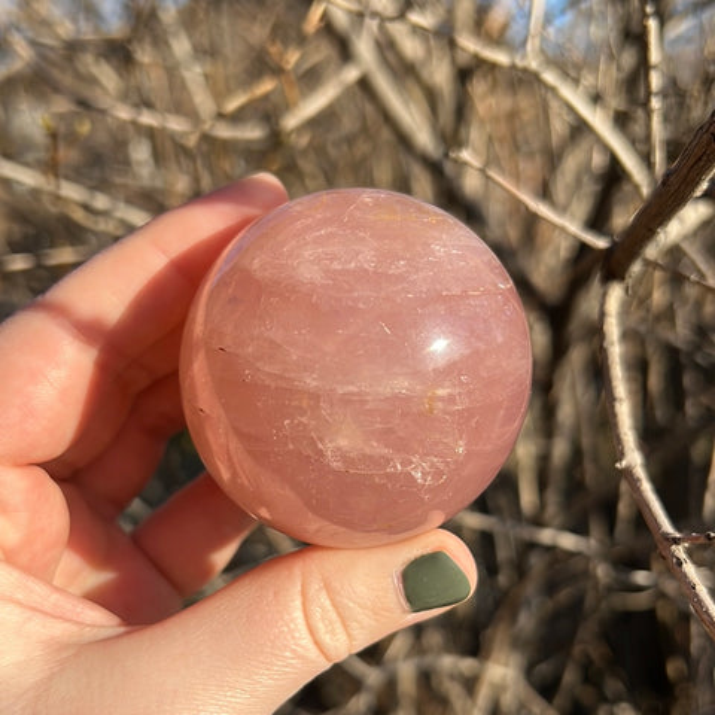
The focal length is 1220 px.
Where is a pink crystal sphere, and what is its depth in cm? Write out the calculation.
Pixel: (356, 368)
Opposite edges: (288, 532), (422, 204)
Apparent size = sqrt((422 - 288)**2 + (532 - 204)**2) = 354 px
Physical size ~ 6.5 cm
Depth = focal length * physical size / apparent size = 1220 * 6.5 / 354 = 22.4 cm
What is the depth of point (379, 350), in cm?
21.8
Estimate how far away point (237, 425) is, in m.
0.226
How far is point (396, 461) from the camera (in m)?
0.222
